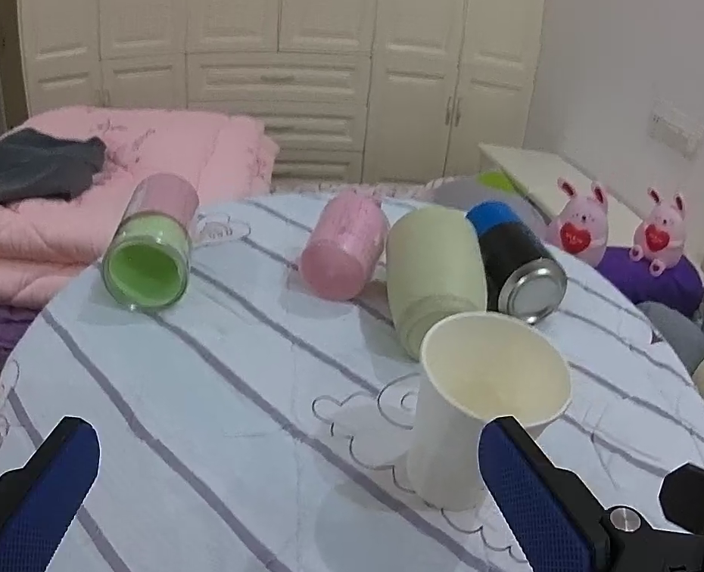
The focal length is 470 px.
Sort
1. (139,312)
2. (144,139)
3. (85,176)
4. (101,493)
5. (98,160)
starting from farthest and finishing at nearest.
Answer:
1. (144,139)
2. (98,160)
3. (85,176)
4. (139,312)
5. (101,493)

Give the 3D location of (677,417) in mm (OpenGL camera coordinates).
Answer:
(265, -102, -296)

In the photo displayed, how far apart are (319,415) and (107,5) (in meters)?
2.11

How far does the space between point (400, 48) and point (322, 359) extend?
1.91 metres

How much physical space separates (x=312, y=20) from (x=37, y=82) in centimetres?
132.8

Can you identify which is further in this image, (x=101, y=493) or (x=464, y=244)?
(x=464, y=244)

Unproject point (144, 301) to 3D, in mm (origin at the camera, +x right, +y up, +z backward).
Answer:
(-161, -12, -339)

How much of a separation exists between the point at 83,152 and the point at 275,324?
3.090 feet

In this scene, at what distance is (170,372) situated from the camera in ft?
0.96

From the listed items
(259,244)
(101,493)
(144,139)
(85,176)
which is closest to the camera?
(101,493)

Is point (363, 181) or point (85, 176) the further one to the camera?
point (363, 181)

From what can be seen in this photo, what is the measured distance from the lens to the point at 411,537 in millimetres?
215

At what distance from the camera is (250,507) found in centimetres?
21.8

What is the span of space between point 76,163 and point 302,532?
981 mm

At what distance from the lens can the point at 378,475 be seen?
0.25 meters

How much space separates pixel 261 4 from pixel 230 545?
2.02 m

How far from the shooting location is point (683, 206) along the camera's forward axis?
76.9cm

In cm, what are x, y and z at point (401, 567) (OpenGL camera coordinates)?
(2.9, -13.8, -20.0)

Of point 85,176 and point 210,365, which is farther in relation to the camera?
point 85,176

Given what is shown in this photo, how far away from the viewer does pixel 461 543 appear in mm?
213

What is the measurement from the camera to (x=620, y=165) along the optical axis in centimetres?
145.8

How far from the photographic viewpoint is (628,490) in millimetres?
241

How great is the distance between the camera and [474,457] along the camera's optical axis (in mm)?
194
